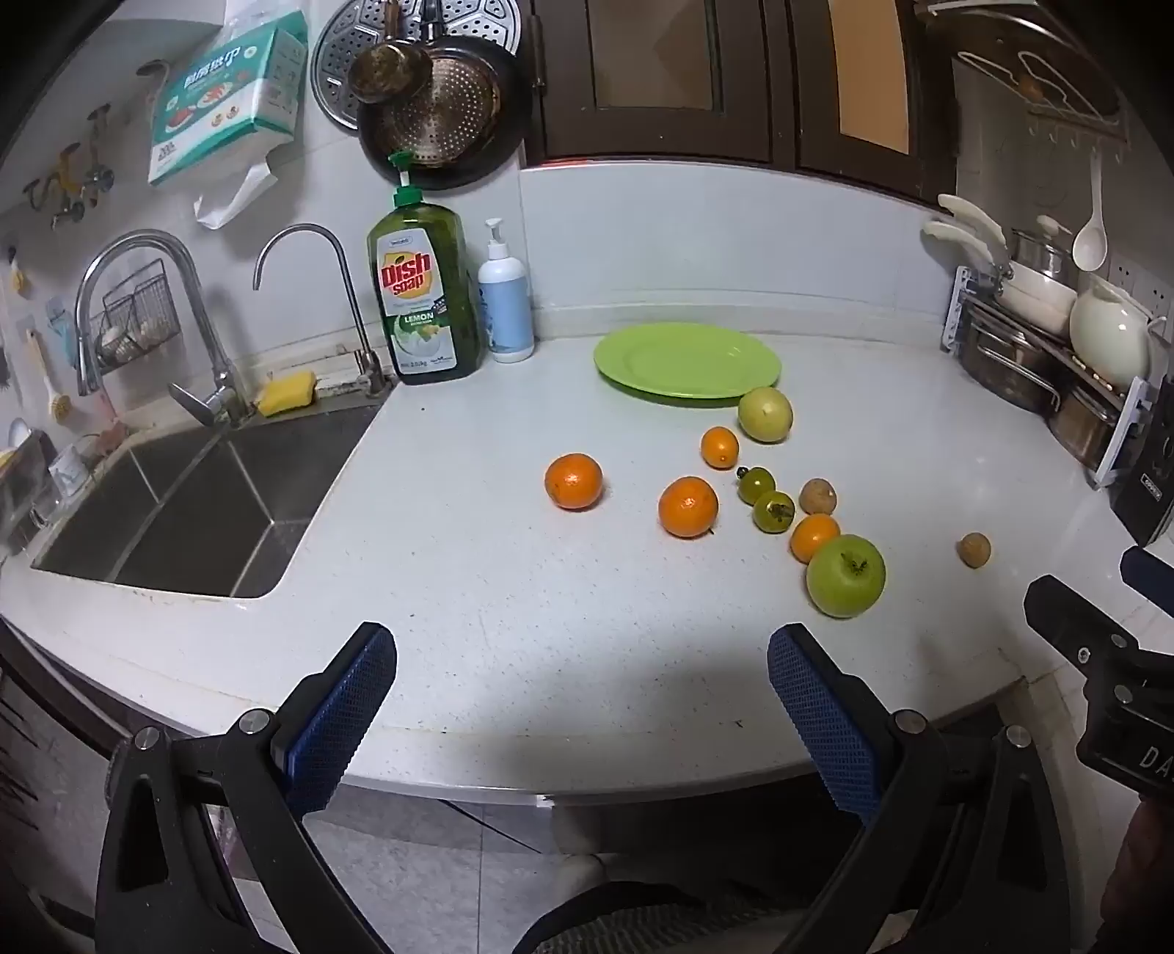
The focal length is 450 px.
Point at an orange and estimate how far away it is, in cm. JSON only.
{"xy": [687, 508], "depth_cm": 28.5}
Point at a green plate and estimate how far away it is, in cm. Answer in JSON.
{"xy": [674, 359], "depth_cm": 52.7}
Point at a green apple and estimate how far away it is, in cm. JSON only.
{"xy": [845, 571], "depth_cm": 21.9}
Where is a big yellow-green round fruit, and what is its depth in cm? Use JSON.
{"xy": [764, 412], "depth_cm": 36.2}
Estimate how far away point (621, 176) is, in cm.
47.7
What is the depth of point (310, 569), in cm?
30.3
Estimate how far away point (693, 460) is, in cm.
37.4
